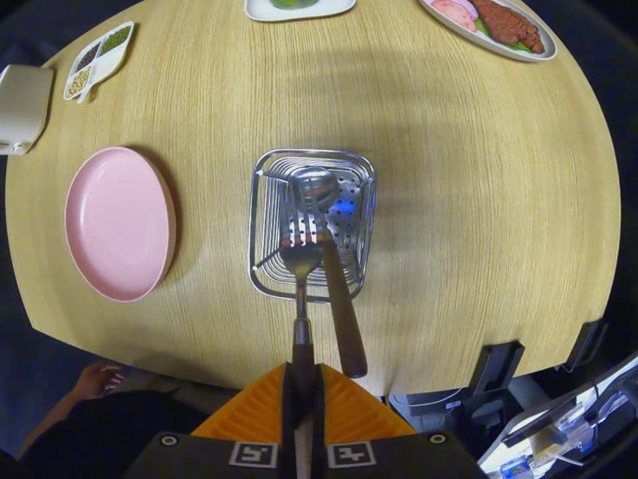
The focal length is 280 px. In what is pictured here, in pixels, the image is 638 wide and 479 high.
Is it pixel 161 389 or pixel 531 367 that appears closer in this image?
pixel 531 367

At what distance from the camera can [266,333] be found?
292 mm

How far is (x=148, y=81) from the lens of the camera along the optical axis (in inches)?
10.29

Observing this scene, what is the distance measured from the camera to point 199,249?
0.935 ft

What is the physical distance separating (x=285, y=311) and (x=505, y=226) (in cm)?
24.8

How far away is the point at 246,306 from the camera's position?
0.29m

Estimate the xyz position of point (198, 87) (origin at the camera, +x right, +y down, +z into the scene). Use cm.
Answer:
(-13.2, -20.0, 25.6)

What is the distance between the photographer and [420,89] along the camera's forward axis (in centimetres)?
22.9

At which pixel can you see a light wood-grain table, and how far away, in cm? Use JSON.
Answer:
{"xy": [436, 191], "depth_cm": 24.6}

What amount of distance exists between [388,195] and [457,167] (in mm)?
76

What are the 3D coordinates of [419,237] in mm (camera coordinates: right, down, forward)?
(94, -3, 255)

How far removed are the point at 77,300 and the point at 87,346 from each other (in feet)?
0.37

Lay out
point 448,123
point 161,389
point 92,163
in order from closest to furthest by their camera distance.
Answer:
1. point 448,123
2. point 92,163
3. point 161,389

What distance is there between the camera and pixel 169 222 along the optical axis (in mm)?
265

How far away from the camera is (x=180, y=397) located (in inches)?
12.07

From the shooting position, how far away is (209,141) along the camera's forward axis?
0.26 metres

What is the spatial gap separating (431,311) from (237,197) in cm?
23.5

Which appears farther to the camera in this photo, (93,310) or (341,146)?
(93,310)

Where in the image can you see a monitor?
(570,411)
